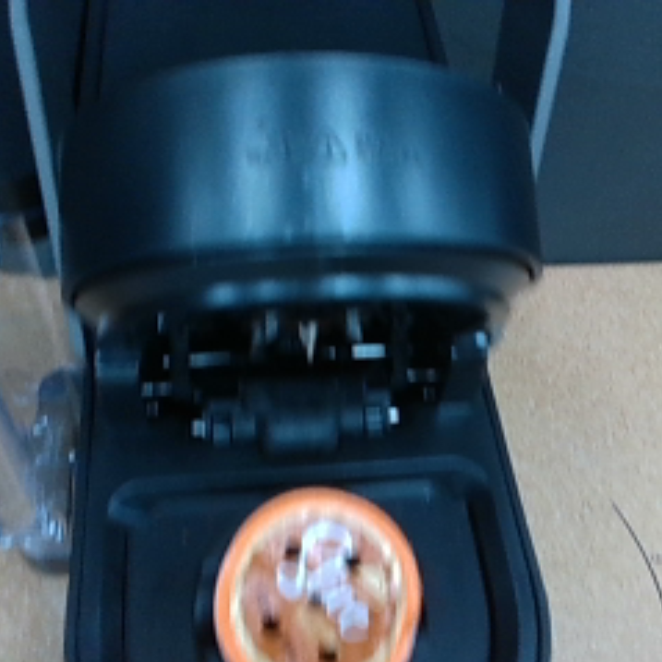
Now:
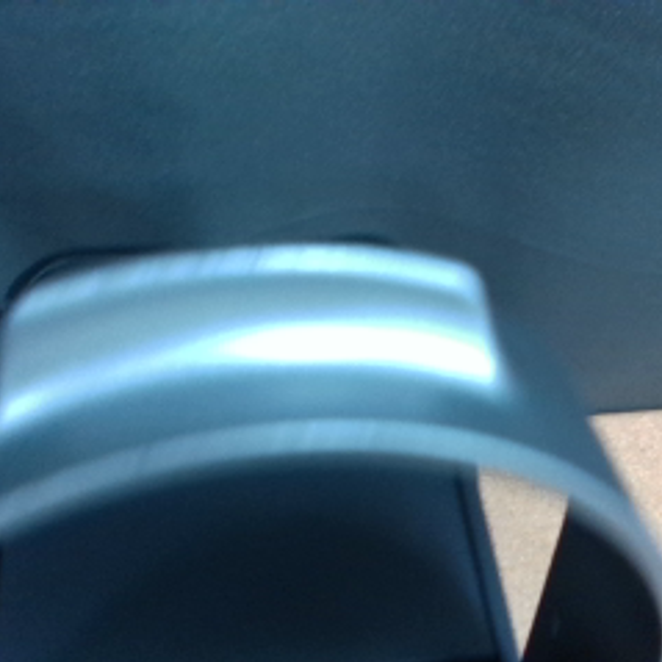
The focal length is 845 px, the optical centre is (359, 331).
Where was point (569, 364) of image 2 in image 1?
[557, 199]
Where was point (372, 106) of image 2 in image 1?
out of view
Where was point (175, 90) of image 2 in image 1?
out of view
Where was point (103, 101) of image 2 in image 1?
out of view
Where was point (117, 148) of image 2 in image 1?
out of view
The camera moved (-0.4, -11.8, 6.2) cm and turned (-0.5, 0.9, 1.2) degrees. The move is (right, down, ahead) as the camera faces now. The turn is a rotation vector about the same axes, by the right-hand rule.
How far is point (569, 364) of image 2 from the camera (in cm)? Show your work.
Same point in image 1: (557, 199)
Lens distortion: small
Corrected for the turn = (557, 199) rotated by (0.5, -0.9, -1.2) degrees = (540, 188)
Parallax in y = 188 - 364 = -176 px
Pixels from centre = 188 - 331 = -143 px
Depth = (focal length * move down - pixels from centre * move ahead) / parallax = (845 * (-11.8) - (-143) * 6.2) / (-176) = (-9971 - (-886.6)) / (-176) = -9084.4 / (-176) = 51.6 cm
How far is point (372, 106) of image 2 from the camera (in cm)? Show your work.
Same point in image 1: out of view, so can't triangulate
Depth by eye ~ 35.2 cm
